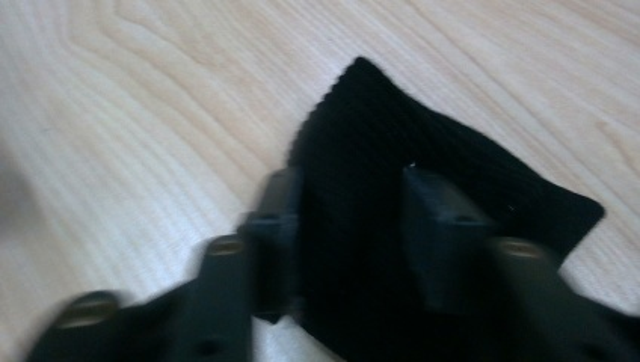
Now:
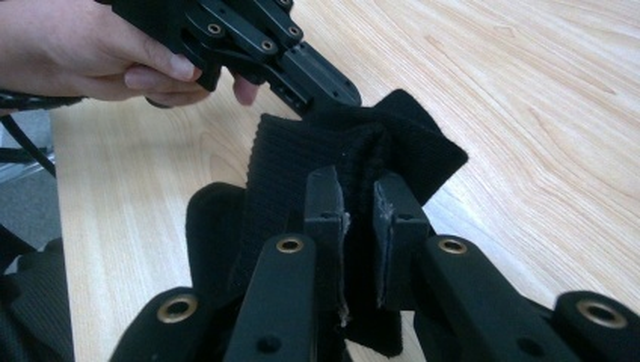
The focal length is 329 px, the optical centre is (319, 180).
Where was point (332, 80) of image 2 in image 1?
moved
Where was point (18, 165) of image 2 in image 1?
out of view
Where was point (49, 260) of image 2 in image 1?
out of view
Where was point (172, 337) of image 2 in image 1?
on the gripper
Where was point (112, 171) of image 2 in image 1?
out of view
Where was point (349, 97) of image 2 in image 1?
moved
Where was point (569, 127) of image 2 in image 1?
out of view
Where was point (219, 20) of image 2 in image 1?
out of view
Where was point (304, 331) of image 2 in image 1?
on the gripper
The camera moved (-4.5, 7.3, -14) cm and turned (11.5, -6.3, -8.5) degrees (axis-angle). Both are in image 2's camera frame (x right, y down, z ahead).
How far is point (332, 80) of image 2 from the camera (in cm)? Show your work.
Same point in image 1: it moved, so can't triangulate
Depth ≈ 14.9 cm
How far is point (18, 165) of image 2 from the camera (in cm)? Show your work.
Same point in image 1: out of view, so can't triangulate
Depth ≈ 130.2 cm
